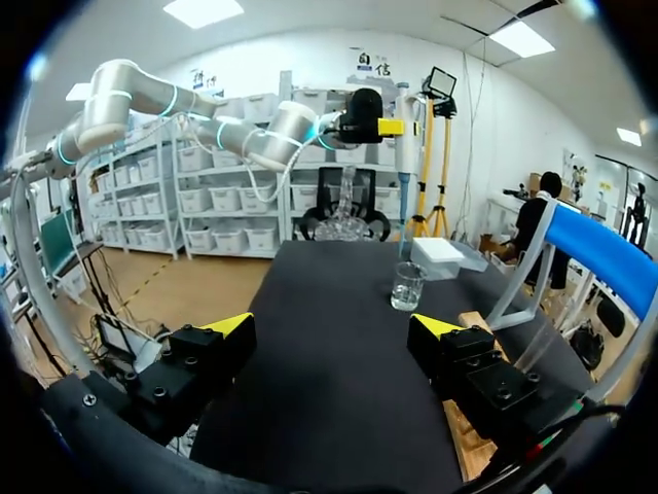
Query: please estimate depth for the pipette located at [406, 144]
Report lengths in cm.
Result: 28.5 cm.
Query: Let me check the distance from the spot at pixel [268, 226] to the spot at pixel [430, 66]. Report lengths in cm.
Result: 255.4 cm.
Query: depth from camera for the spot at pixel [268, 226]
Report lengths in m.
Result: 2.026 m.
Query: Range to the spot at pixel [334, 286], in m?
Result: 0.485 m.
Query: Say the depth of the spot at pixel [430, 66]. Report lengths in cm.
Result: 169.1 cm.
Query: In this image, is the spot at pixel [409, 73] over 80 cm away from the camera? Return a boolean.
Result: True
